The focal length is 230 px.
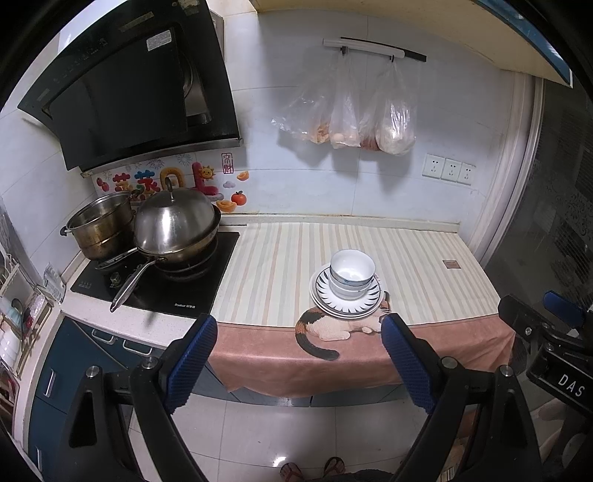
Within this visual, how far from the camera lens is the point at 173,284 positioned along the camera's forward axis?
64.4cm

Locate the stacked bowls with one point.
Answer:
(351, 274)

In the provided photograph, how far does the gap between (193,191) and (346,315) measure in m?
0.579

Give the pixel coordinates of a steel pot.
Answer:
[100,226]

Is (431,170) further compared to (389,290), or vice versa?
(431,170)

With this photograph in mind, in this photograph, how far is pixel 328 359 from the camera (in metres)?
0.484

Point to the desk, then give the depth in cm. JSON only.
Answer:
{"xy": [415, 260], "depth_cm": 75.2}

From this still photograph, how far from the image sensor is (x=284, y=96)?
597 mm

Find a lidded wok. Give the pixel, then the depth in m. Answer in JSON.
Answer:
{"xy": [174, 226], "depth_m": 0.558}

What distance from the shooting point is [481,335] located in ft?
1.597

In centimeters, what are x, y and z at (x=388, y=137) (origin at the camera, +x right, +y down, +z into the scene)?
(25.2, -31.9, 54.7)

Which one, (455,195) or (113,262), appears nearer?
(113,262)

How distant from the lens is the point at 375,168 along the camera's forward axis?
753 millimetres

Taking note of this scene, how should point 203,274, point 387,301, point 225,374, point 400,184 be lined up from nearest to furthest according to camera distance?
point 225,374 → point 387,301 → point 203,274 → point 400,184

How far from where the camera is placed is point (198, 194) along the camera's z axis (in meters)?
0.653

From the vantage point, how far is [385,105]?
527mm

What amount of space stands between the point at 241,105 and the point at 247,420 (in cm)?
139.1

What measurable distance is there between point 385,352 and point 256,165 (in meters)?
0.713

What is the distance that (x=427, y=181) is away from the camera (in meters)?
0.767

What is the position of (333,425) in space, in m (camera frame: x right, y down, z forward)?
(0.182, 0.895, 0.916)

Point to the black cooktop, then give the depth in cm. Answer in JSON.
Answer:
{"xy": [163, 282], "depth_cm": 64.8}

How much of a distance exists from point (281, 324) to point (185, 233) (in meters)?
0.358
